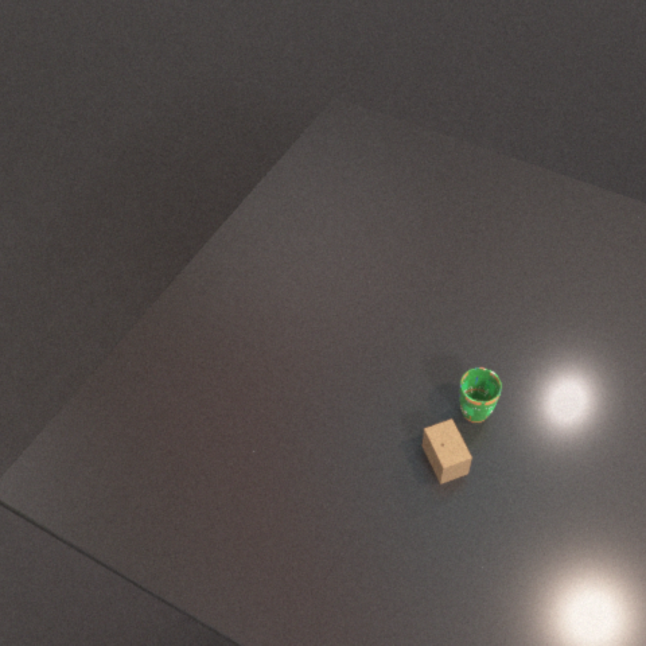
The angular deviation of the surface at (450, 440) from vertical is 89 deg.
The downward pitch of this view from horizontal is 54 deg.
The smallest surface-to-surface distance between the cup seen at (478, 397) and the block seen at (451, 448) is 2.9 centimeters.
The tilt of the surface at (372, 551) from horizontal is 0 deg.
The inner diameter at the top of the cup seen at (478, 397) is 5.1 centimeters.
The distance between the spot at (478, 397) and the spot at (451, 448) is 12.1 centimeters.
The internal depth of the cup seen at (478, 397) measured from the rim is 6.6 centimeters.
